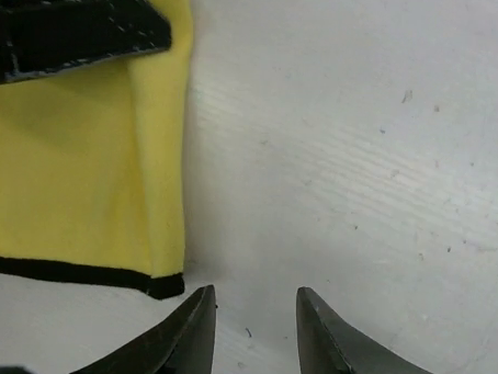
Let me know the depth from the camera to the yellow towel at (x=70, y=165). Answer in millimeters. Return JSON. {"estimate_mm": 217}
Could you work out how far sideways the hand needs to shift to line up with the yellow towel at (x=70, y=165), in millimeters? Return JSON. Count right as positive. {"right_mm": -94}
